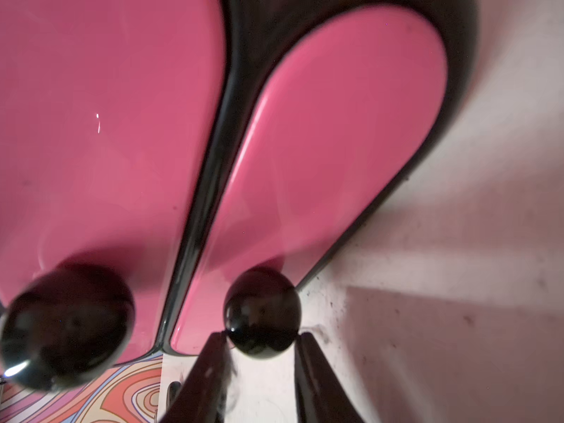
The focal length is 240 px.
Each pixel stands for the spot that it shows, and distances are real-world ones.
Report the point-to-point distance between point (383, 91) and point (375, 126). 0.7 cm
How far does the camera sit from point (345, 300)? 10.1 cm
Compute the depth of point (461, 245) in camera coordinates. 6.5 cm
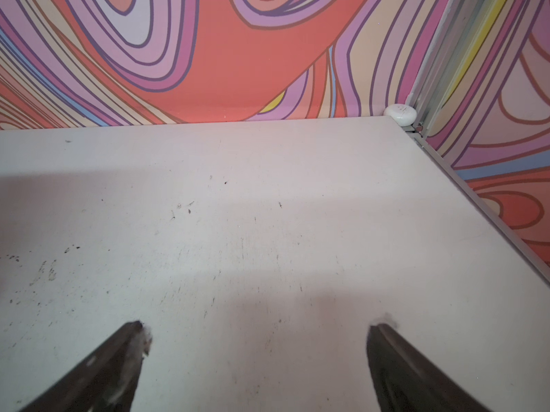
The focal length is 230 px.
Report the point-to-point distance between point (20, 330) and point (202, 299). 12.9 cm
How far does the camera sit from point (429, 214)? 26.0 cm
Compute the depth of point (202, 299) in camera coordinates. 17.9 cm
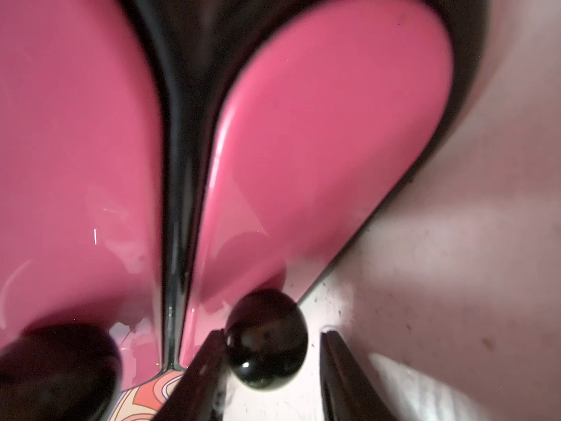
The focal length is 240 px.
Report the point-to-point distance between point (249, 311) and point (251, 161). 5.3 cm
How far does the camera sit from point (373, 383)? 8.2 cm
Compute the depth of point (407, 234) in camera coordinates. 7.1 cm
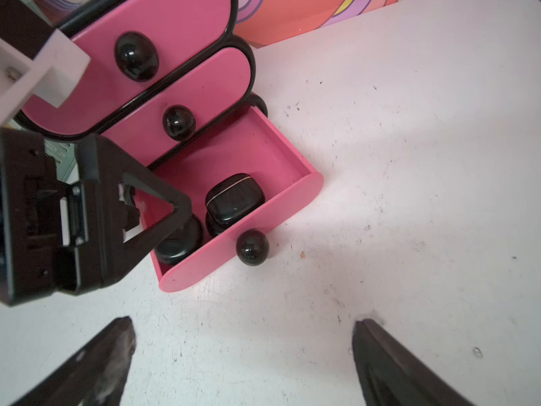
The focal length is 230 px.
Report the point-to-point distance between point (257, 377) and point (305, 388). 3.7 cm
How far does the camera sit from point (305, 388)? 17.3 cm
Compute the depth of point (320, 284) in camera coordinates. 20.6 cm
